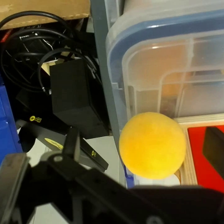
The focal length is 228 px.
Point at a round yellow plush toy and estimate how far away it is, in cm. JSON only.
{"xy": [152, 145], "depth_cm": 20.3}
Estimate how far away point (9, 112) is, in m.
0.344
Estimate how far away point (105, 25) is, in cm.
24.1
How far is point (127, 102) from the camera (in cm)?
23.6
